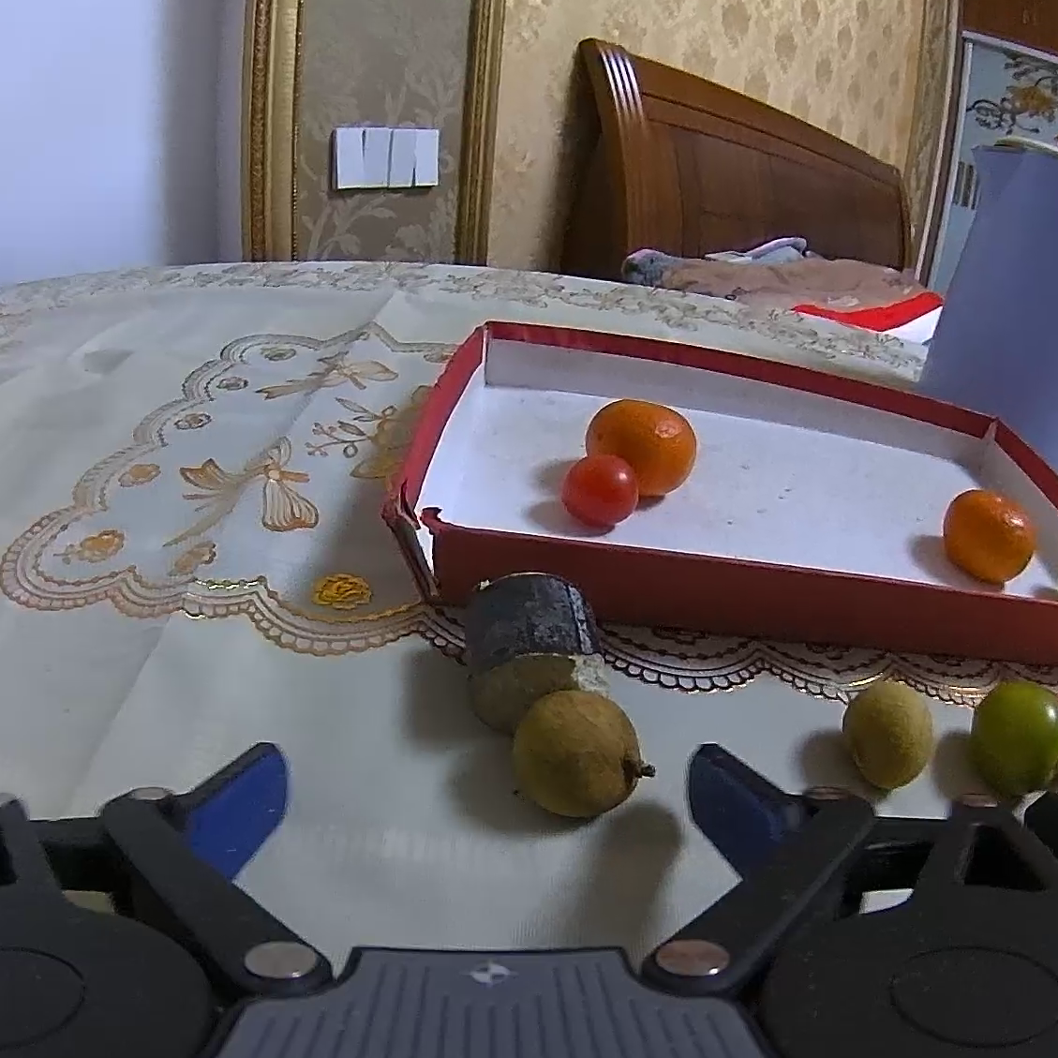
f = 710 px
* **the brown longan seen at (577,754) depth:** 147 mm
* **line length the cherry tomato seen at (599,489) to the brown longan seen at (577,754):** 122 mm
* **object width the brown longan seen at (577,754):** 29 mm
